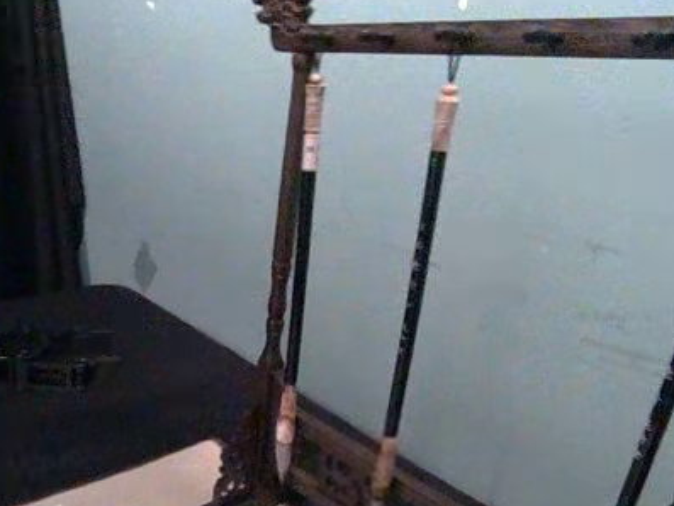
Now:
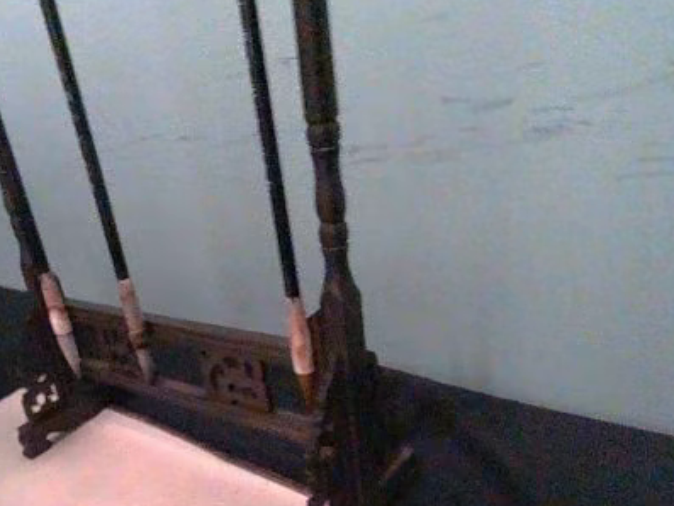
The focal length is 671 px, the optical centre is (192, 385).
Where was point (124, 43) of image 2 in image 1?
[405, 156]
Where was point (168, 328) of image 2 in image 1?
[419, 494]
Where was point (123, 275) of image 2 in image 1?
[391, 433]
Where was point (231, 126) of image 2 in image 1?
[498, 277]
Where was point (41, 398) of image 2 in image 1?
[231, 484]
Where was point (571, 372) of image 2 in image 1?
out of view
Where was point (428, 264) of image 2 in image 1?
out of view
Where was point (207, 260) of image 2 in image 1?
[411, 381]
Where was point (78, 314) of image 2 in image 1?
[307, 430]
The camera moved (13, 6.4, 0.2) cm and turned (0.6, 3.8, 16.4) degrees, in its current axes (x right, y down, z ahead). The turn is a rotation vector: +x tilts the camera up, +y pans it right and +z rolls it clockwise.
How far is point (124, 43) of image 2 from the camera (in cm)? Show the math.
Same point in image 1: (405, 156)
Lens distortion: small
Without the rotation = (405, 156) rotated by (-0.6, -3.8, -16.4) degrees = (286, 124)
Disparity in x = 286 - 124 = 162 px
Pixels from centre = 286 - 192 = 94 px
Depth = (focal length × move right - pixels from centre × move ahead) / disparity = (671 × 13 - 94 × 0.2) / 162 = (8723 - 18.8) / 162 = 8704.2 / 162 = 53.7 cm
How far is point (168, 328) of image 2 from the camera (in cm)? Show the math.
Same point in image 1: (419, 494)
Lens distortion: small
Without the rotation = (419, 494) rotated by (-0.6, -3.8, -16.4) degrees = (393, 438)
Disparity in x = 393 - 168 = 225 px
Pixels from centre = 393 - 192 = 201 px
Depth = (focal length × move right - pixels from centre × move ahead) / disparity = (671 × 13 - 201 × 0.2) / 225 = (8723 - 40.2) / 225 = 8682.8 / 225 = 38.6 cm
